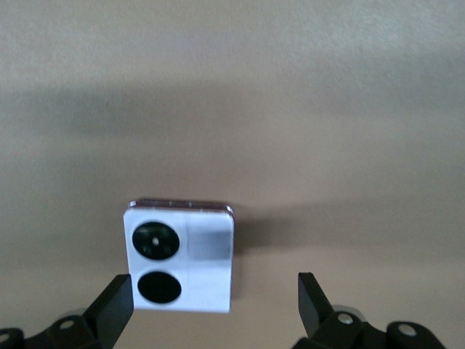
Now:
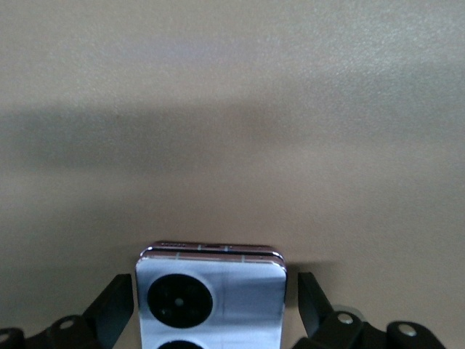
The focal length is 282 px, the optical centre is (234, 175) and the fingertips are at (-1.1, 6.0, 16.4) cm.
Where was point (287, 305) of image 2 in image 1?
[238, 247]
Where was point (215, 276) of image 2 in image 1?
[181, 222]
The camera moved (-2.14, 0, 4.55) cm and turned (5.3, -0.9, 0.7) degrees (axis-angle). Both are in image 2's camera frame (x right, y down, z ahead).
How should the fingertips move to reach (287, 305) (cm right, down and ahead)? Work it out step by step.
Match in image 1: (238, 247)
Lens distortion: small
Without the rotation = (238, 247) rotated by (-5.3, 0.9, -0.7) degrees = (244, 275)
Shift in x = 244 − 287 = -43 px
Pixels from centre = 244 − 234 = 10 px
Depth = (focal length × move right − pixels from centre × move ahead) ÷ shift = (282 × (-2.14) − 10 × 4.55) ÷ (-43) = (-603.48 − 45.5) ÷ (-43) = -648.98 ÷ (-43) = 15.1 cm
Right of the camera = (x − centre x) × depth ÷ focal length = (287 − 234) × 15.1 ÷ 282 = 2.8 cm
Down from the camera = (y − centre y) × depth ÷ focal length = (305 − 175) × 15.1 ÷ 282 = 7.0 cm
Offset = (right, down, depth) − fingertips = (2.8, 7.0, 15.1) − (-1.1, 6.0, 16.4) = (3.9, 1.0, -1.3) cm
Between the fingers? maybe
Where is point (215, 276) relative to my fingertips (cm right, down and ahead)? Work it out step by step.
Match in image 1: (181, 222)
Lens distortion: small
Without the rotation = (181, 222) rotated by (-5.3, 0.9, -0.7) degrees = (185, 250)
Shift in x = 185 − 215 = -30 px
Pixels from centre = 185 − 234 = -49 px
Depth = (focal length × move right − pixels from centre × move ahead) ÷ shift = (282 × (-2.14) − (-49) × 4.55) ÷ (-30) = (-603.48 − (-222.95)) ÷ (-30) = -380.53 ÷ (-30) = 12.7 cm
Right of the camera = (x − centre x) × depth ÷ focal length = (215 − 234) × 12.7 ÷ 282 = -0.9 cm
Down from the camera = (y − centre y) × depth ÷ focal length = (276 − 175) × 12.7 ÷ 282 = 4.5 cm
Offset = (right, down, depth) − fingertips = (-0.9, 4.5, 12.7) − (-1.1, 6.0, 16.4) = (0.2, -1.5, -3.7) cm
Between the fingers? no
